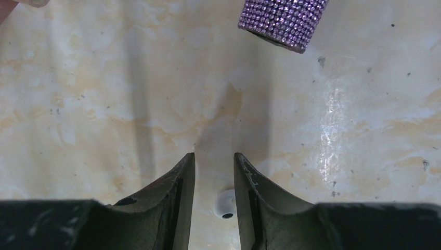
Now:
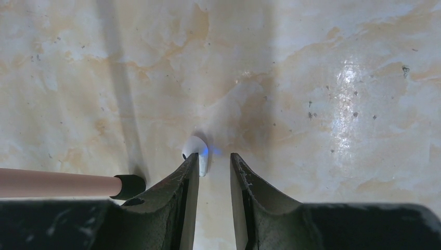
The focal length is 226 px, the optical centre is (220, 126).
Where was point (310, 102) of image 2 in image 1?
[333, 182]
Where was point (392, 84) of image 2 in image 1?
[411, 174]
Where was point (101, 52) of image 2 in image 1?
[127, 114]
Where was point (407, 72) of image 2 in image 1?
[425, 166]
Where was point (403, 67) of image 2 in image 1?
[421, 161]
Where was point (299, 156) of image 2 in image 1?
hidden
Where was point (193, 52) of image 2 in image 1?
[223, 126]
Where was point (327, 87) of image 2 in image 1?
[351, 170]
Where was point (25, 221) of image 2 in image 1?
on the gripper
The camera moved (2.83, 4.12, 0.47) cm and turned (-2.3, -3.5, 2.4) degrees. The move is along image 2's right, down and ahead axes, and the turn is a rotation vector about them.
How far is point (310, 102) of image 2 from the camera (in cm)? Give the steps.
Same point in image 1: (333, 182)
Lens distortion: small
Corrected for the turn = (333, 182) rotated by (2.3, 3.5, -2.4) degrees = (352, 169)
Parallax in y = 169 - 102 = 67 px
Pixels from centre = 169 - 126 = 43 px
Depth = (focal length · move down - pixels from centre · move ahead) / parallax = (226 · 4.12 - 43 · 0.47) / 67 = (931.12 - 20.21) / 67 = 910.91 / 67 = 13.6 cm
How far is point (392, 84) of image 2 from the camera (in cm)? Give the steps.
Same point in image 1: (411, 174)
Lens distortion: small
Corrected for the turn = (411, 174) rotated by (2.3, 3.5, -2.4) degrees = (436, 158)
Parallax in y = 158 - 84 = 74 px
Pixels from centre = 158 - 126 = 32 px
Depth = (focal length · move down - pixels from centre · move ahead) / parallax = (226 · 4.12 - 32 · 0.47) / 74 = (931.12 - 15.04) / 74 = 916.08 / 74 = 12.4 cm
